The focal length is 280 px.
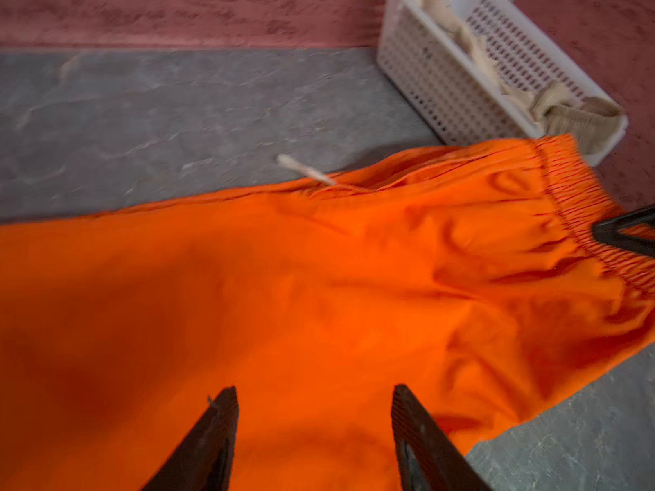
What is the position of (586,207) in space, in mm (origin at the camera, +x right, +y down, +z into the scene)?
(234, -32, 262)

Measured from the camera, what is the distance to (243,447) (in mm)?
184

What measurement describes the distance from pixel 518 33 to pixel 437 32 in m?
0.249

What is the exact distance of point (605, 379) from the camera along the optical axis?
1.159 feet

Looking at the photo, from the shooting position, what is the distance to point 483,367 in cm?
25.0

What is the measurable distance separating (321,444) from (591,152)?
38.2cm

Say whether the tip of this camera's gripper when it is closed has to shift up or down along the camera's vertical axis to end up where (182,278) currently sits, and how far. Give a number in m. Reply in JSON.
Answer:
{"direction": "up", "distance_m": 0.026}

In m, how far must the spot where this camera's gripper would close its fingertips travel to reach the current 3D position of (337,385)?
0.138

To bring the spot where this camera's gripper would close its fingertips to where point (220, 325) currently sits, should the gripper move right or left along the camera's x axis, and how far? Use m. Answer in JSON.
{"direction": "left", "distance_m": 0.076}

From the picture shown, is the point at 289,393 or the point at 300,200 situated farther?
the point at 300,200

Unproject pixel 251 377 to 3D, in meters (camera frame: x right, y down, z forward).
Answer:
(-0.056, 0.090, 0.199)

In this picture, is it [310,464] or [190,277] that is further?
[190,277]

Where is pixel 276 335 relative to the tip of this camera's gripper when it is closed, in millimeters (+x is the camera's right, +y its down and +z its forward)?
(-35, 15, 119)

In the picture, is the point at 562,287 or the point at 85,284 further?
the point at 562,287

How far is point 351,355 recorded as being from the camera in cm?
23.0

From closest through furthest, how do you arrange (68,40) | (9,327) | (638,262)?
(9,327)
(638,262)
(68,40)

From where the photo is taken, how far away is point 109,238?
8.16 inches

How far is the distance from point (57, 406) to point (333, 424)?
17.9 cm

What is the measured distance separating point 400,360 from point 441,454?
183 mm

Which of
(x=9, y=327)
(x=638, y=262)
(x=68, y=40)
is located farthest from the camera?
(x=68, y=40)

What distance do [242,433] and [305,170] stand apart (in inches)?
9.54

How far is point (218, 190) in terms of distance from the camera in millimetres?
267

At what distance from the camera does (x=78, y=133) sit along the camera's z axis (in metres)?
0.241

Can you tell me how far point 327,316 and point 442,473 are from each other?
17.4 cm

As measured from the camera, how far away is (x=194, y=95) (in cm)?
30.5

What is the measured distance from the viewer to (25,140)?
0.729 feet

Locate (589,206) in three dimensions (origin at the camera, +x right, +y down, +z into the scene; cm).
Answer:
(23.7, -3.3, 26.3)
